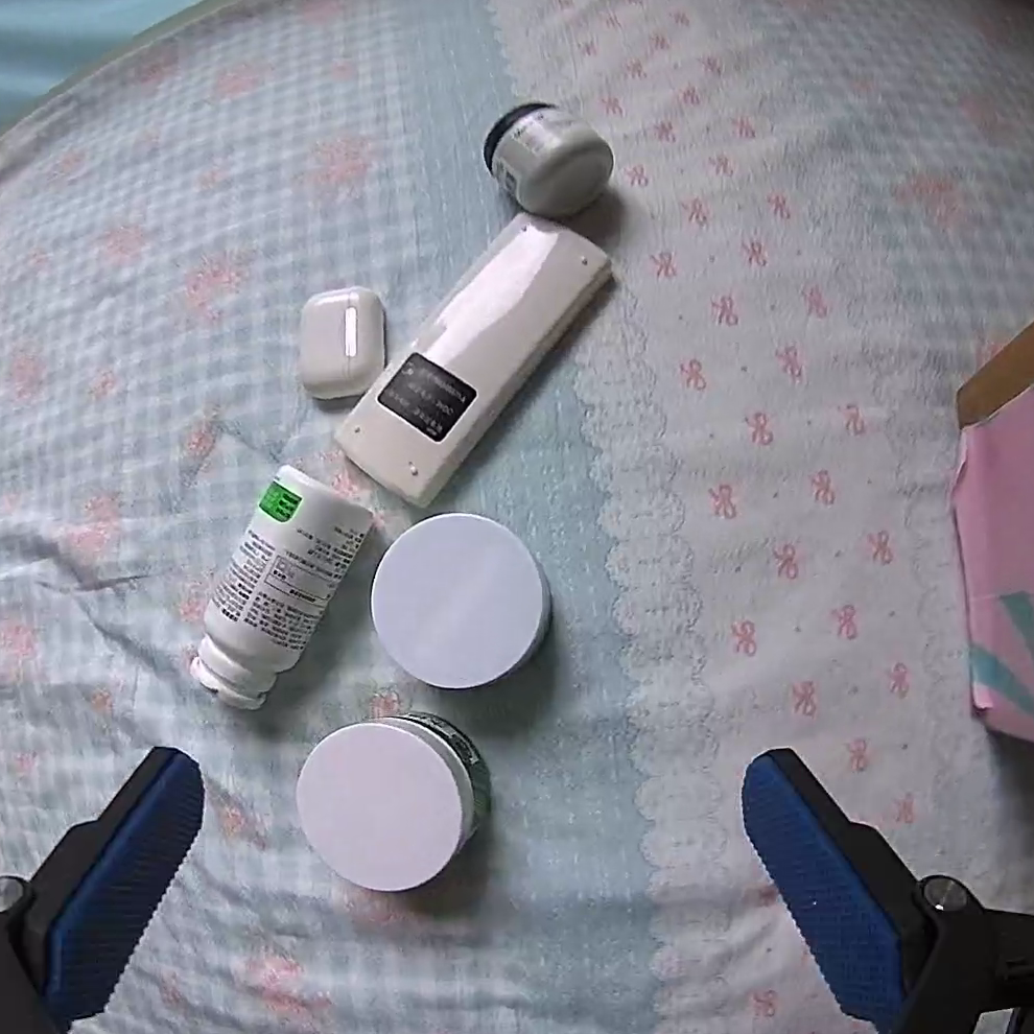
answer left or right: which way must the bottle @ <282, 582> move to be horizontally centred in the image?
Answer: Right
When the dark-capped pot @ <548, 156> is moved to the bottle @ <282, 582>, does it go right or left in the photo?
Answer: Left
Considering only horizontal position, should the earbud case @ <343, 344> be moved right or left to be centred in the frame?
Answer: Right
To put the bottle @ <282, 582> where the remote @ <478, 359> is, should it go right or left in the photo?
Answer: Right
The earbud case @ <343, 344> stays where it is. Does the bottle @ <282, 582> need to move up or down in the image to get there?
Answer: Up
